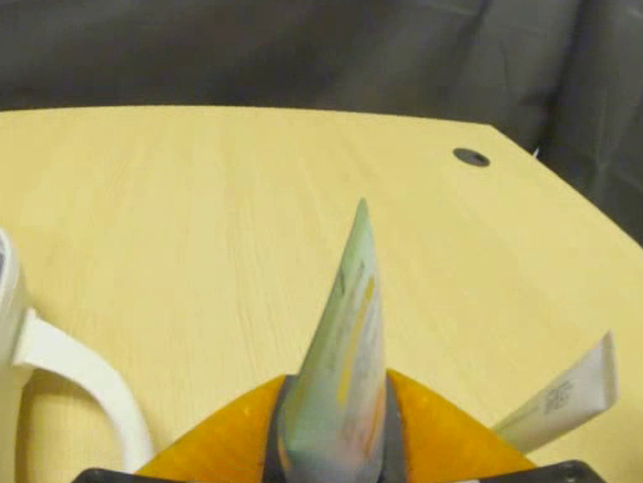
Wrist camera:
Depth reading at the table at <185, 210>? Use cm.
about 34.8 centimeters
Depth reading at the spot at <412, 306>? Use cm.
about 30.4 centimeters
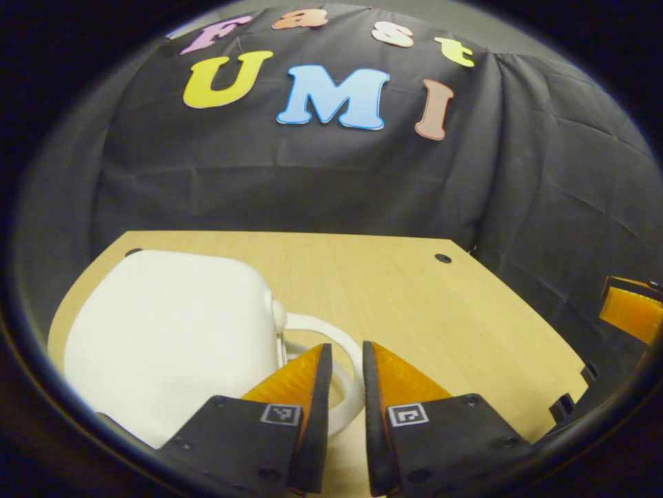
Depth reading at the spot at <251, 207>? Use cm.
about 83.5 centimeters
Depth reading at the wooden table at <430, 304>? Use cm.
about 43.5 centimeters
